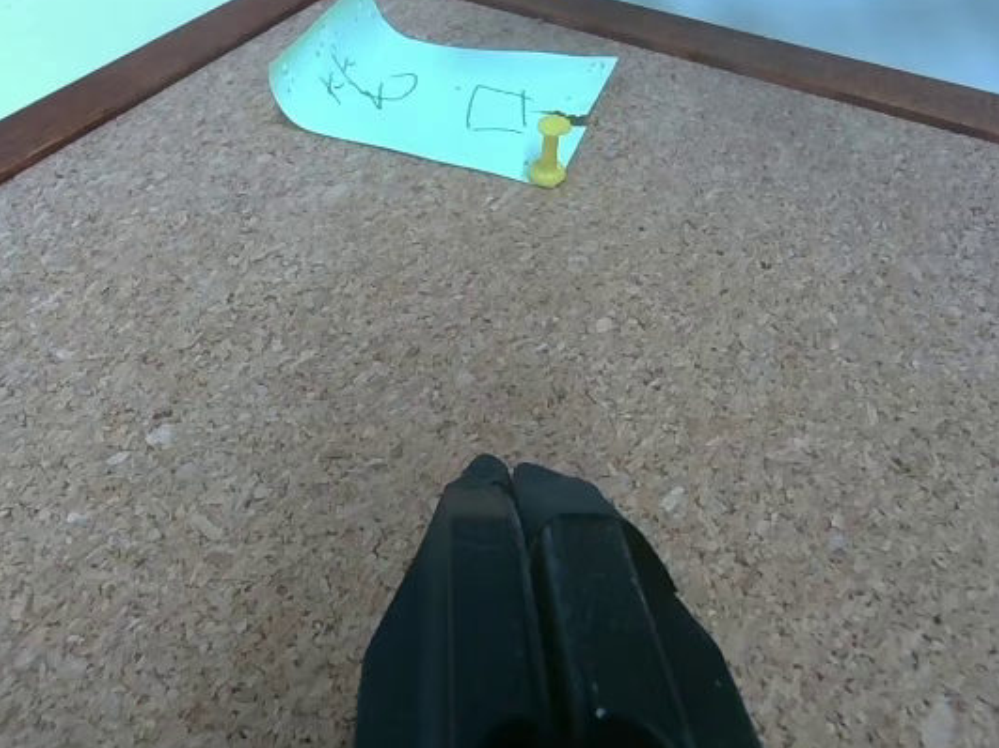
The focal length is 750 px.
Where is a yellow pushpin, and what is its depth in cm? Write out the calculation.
Pixel: (546, 173)
Edge pixels: (545, 187), (554, 114)
Size in pixels = √((554 − 545)² + (187 − 114)²) = 74 px
Actual size ≈ 1.6 cm
Depth = focal length × actual size ÷ size in pixels = 750 × 1.6 ÷ 74 = 16.2 cm
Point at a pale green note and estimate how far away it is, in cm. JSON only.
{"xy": [354, 79], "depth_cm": 18.3}
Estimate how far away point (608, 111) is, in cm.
17.7
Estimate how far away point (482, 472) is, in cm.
9.8
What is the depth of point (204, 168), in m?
0.161
